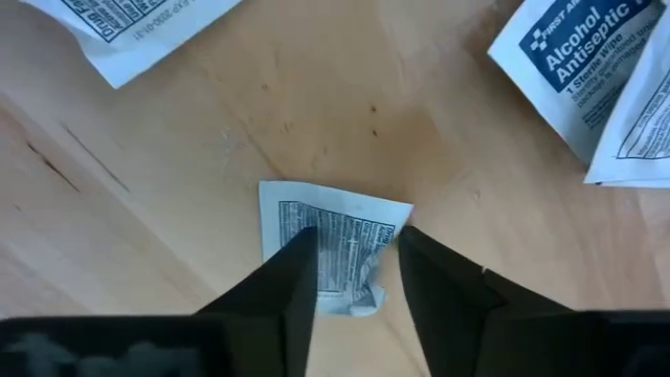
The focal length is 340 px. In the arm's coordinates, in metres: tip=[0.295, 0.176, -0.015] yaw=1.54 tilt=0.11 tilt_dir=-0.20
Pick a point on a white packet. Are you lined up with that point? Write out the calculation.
White packet: pixel (566, 48)
Spot straight below the gripper: (366, 245)
Offset right in the picture: about 0.043 m
Offset up in the picture: about 0.059 m
Picture right, in the arm's axes = (cos(yaw), sin(yaw)) = (cos(1.54), sin(1.54)) = (0.031, 1.000)
Picture up, in the arm's axes = (-sin(yaw), cos(yaw)) = (-1.000, 0.031)
Move = offset right * picture right + offset up * picture up = 0.043 * (0.031, 1.000) + 0.059 * (-1.000, 0.031) = (-0.058, 0.045) m
Target = tip + move = (0.295, 0.176) + (-0.058, 0.045) = (0.237, 0.221) m
Length of the move = sqrt((-0.058)^2 + 0.045^2) = 0.073 m
Lined up (within 0.02 m)? 0.073 >= 0.02, so no
